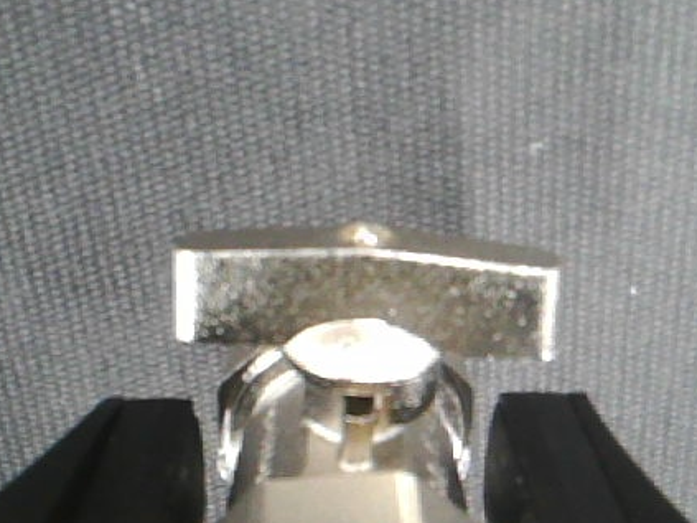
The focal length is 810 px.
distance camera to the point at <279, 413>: 10.2 cm.
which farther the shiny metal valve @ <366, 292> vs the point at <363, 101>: The point at <363, 101>.
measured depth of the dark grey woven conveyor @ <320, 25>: 13.5 cm.
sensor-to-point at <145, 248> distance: 15.2 cm.
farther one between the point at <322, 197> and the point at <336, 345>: The point at <322, 197>.
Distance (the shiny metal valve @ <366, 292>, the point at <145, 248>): 6.6 cm.
